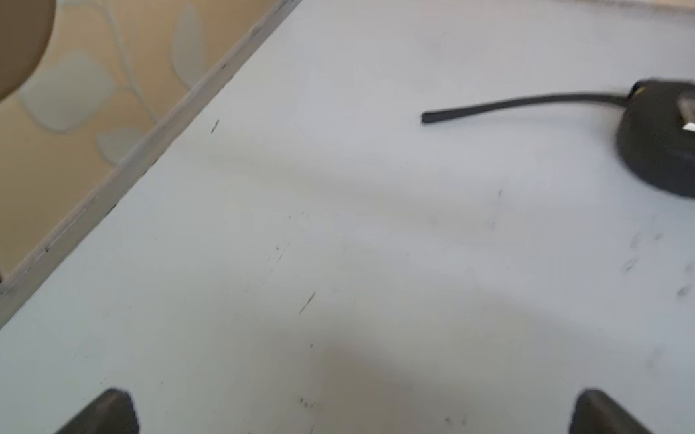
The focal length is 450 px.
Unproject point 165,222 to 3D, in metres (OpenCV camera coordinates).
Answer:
(-0.111, 0.002, 0.276)

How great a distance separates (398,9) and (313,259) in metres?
0.265

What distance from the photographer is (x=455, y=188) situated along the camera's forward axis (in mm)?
266

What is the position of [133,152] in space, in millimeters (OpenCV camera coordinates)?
(-172, -50, 357)

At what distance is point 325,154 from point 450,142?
8.3cm

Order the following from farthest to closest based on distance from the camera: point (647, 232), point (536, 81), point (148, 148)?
1. point (148, 148)
2. point (536, 81)
3. point (647, 232)

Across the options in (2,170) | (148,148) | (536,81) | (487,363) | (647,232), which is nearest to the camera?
(487,363)

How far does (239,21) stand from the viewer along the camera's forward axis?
0.426 m

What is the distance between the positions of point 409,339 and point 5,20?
27.3 cm

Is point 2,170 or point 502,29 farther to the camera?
point 502,29

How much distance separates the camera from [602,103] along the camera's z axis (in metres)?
0.298

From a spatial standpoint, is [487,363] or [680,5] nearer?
[487,363]

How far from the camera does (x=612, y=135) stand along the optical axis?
28.0 cm

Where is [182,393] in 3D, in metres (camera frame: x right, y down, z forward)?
(-0.074, 0.073, 0.213)

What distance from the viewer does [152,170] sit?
0.309 metres

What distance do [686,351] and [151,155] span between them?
0.354 meters

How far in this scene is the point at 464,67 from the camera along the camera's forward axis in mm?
338

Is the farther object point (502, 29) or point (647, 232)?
point (502, 29)

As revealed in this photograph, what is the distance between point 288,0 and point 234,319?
14.87 inches

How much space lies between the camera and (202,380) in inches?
8.48

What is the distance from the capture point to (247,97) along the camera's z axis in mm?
346

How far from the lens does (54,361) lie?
0.231 meters

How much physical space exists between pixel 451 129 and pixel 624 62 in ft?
0.498
